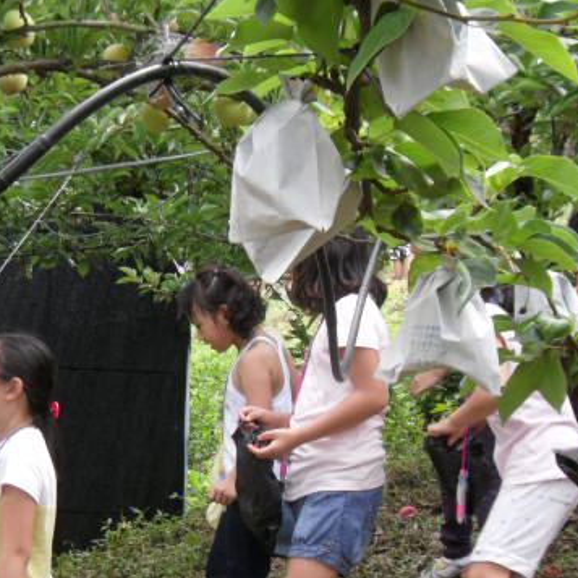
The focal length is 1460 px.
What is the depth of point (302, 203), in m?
1.84
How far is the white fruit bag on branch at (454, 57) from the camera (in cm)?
162.6
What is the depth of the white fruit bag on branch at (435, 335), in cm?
216.4
